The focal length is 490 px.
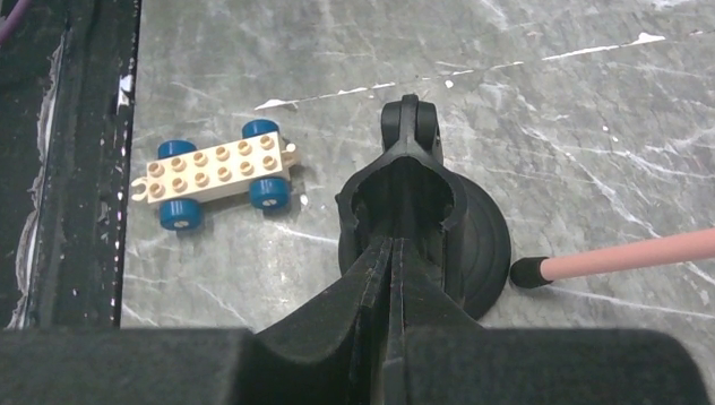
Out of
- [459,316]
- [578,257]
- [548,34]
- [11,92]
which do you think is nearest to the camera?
[459,316]

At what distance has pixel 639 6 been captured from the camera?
0.374m

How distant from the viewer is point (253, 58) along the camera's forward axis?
0.417 metres

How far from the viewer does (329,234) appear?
1.154 feet

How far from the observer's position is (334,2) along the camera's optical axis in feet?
1.390

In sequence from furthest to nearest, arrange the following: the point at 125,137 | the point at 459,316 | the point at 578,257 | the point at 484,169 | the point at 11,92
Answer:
the point at 11,92, the point at 125,137, the point at 484,169, the point at 578,257, the point at 459,316

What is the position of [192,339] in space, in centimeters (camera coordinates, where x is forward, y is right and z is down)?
(3.6, -1.1, 1.0)

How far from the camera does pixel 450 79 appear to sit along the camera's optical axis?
0.379m

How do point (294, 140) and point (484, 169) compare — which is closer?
point (484, 169)

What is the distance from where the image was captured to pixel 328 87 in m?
0.395

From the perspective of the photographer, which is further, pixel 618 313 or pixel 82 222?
pixel 82 222

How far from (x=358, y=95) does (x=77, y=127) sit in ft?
0.750

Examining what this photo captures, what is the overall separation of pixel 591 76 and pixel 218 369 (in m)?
0.392

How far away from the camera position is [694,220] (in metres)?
0.310

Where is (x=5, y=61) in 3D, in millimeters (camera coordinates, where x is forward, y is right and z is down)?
(451, -302, -122)

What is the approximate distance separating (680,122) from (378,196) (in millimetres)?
300

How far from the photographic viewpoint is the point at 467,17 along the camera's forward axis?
1.302 ft

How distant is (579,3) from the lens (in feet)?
1.259

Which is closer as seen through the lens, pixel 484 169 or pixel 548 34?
pixel 484 169

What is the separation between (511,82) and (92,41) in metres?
0.362

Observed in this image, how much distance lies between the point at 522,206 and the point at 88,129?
34.5 centimetres

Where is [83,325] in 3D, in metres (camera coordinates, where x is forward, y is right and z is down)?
(0.358, -0.186, 0.084)

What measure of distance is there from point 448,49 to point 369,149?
4.27 inches
